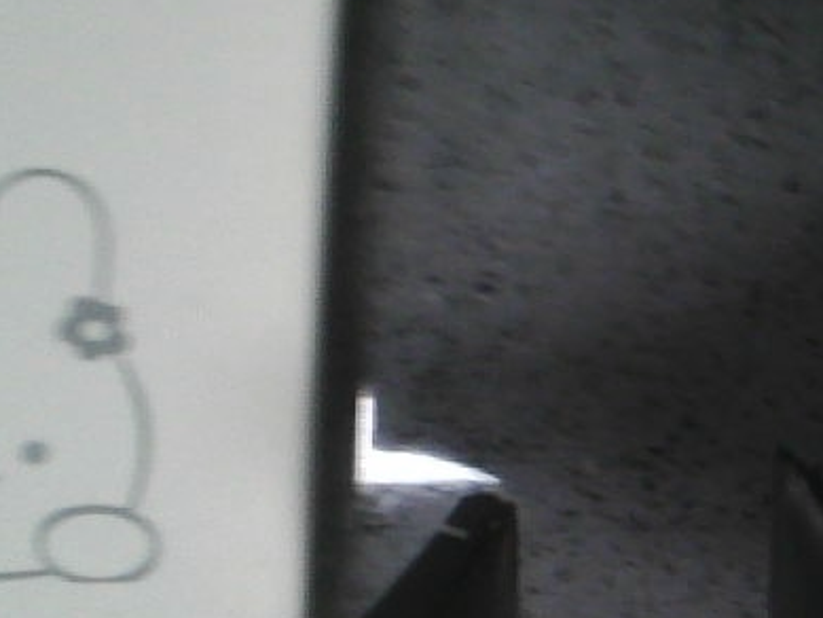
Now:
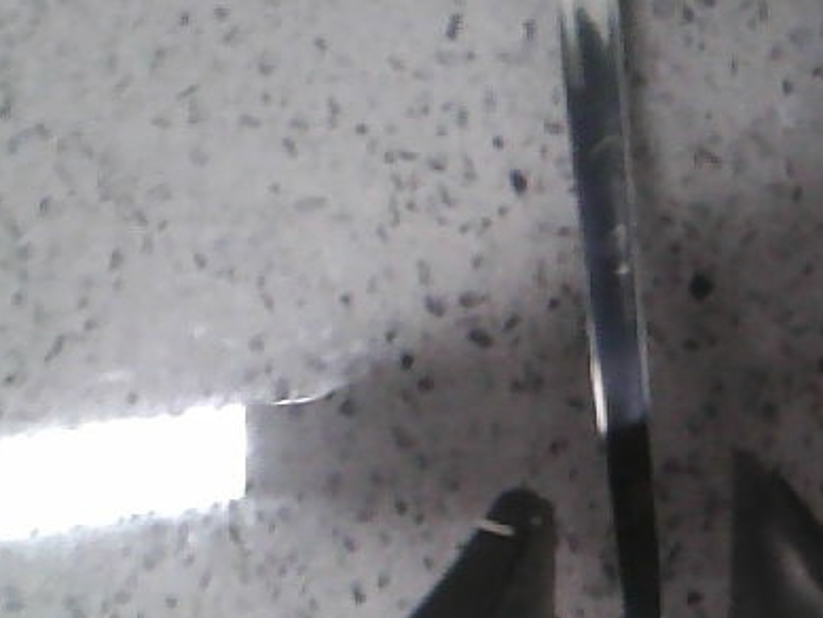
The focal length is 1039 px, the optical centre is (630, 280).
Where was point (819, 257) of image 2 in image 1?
out of view
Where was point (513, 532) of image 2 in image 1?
on the gripper
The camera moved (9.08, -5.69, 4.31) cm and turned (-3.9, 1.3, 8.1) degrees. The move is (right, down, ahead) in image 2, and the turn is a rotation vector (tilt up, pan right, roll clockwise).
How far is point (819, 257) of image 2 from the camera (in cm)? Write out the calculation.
In image 1: out of view, so can't triangulate
Depth by eye ≈ 13.7 cm
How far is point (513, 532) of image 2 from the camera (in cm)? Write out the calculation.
In image 1: it moves with the camera, so can't triangulate
Depth by eye ≈ 10.1 cm
